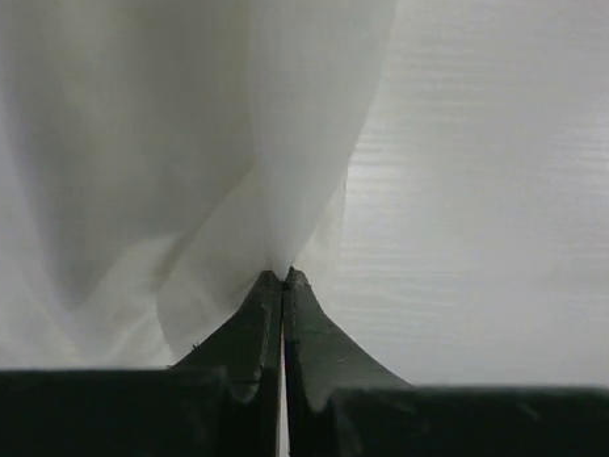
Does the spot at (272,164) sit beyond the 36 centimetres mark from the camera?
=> No
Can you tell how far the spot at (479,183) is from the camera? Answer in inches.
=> 6.2 inches
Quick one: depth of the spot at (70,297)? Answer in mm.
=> 168 millimetres
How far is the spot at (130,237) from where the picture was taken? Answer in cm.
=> 15.6 centimetres
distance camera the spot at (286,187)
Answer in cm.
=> 15.1 centimetres
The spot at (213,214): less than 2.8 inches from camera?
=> No
